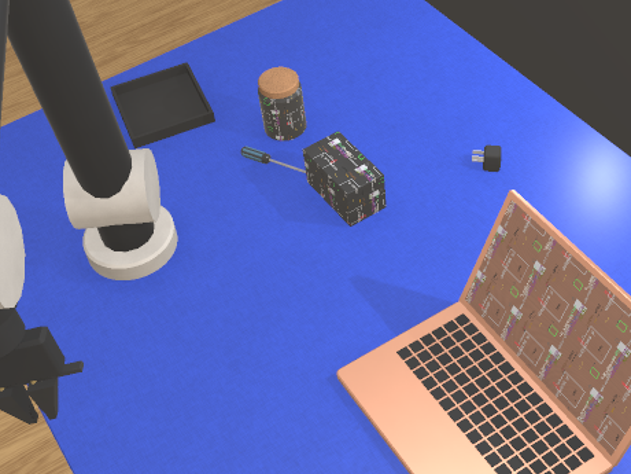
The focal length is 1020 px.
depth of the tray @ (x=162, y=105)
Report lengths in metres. approximately 1.76 m
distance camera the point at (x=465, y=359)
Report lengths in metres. approximately 1.34 m
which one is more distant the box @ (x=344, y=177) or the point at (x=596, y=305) the box @ (x=344, y=177)
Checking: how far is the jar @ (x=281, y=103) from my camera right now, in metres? approximately 1.61 m
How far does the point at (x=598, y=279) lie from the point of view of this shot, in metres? approximately 1.20 m
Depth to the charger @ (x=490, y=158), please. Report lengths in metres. approximately 1.56 m
